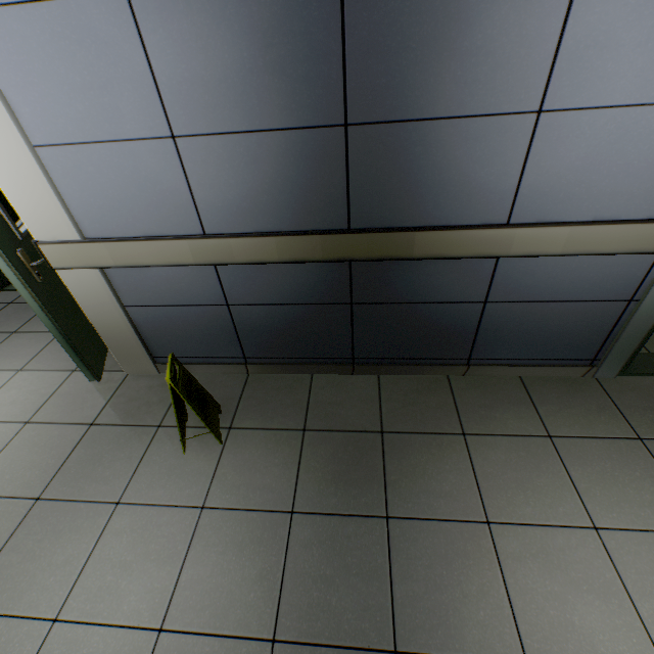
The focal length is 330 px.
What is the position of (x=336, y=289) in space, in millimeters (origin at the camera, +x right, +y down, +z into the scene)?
(60, -230, 2020)

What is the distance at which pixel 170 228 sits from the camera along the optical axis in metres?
1.84

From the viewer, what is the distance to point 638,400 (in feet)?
6.98

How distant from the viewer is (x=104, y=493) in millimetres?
1901

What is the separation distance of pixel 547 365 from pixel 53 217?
126 inches

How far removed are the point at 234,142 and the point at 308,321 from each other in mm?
1105

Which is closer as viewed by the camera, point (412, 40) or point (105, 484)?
point (412, 40)

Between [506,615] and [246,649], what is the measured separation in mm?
1092

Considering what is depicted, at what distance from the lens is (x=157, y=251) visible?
1.88 m

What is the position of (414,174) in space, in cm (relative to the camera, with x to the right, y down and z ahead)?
(42, -73, 157)

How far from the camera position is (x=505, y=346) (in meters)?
2.21

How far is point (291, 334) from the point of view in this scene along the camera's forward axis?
2285 millimetres

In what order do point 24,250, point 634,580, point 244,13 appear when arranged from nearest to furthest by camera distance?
1. point 244,13
2. point 634,580
3. point 24,250

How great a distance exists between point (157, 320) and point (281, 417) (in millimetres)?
1101

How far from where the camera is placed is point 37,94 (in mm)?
1475

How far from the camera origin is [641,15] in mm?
1177

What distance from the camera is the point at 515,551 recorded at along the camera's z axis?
155 centimetres

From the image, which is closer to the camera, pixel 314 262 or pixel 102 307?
pixel 314 262

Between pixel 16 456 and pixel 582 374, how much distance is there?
3.85m

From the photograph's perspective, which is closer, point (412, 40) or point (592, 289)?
point (412, 40)

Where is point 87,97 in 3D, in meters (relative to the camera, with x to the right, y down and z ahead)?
(-1.08, -1.03, 1.47)

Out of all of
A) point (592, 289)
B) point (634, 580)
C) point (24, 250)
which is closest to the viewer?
point (634, 580)

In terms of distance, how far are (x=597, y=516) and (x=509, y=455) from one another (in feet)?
1.45
